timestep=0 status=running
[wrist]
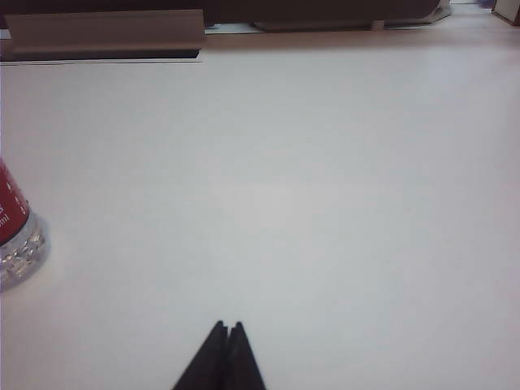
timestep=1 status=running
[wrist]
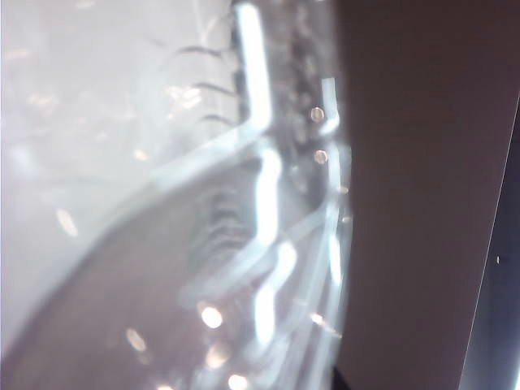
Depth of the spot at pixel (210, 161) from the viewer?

0.473 meters.

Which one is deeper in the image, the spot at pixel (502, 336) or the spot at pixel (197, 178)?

The spot at pixel (502, 336).

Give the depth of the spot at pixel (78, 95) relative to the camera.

0.342 meters.

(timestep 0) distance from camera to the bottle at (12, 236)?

0.249 meters.

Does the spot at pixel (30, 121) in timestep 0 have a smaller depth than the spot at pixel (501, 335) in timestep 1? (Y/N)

Y.

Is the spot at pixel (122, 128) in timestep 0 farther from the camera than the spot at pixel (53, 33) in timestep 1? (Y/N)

Y.

